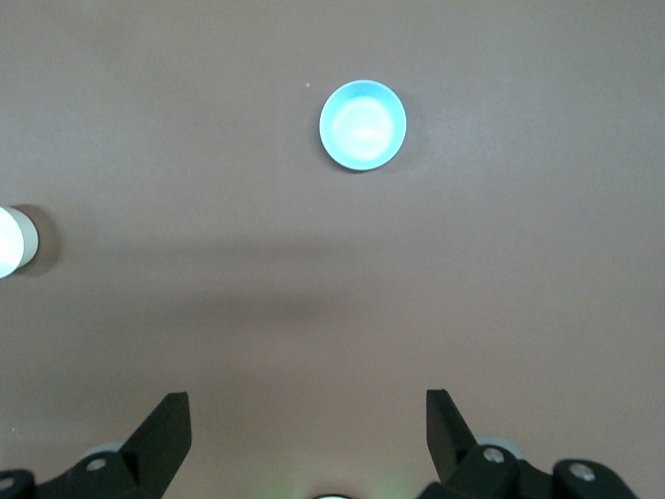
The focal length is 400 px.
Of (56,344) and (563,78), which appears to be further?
(56,344)

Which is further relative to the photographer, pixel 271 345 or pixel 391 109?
pixel 271 345

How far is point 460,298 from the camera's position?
62.9 centimetres

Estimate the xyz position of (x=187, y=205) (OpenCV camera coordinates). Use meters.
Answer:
(-0.233, -0.072, 0.635)

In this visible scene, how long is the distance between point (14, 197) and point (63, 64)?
8.97 inches

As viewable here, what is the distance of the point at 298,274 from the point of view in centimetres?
64.1

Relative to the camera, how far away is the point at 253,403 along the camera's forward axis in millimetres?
680

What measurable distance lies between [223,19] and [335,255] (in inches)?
15.18

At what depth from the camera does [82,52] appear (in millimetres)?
604

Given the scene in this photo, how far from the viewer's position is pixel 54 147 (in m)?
0.631

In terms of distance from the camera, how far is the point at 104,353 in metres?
0.686

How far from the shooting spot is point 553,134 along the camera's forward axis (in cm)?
57.9

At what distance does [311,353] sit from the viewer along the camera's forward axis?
660mm

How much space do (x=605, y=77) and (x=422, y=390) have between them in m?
0.538

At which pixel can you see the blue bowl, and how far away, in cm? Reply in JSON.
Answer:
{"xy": [363, 125], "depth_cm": 59.5}

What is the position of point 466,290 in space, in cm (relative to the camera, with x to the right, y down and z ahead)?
(20.4, 6.2, 62.7)

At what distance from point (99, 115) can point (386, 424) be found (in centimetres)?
67.6

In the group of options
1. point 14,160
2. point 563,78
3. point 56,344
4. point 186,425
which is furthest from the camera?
point 56,344
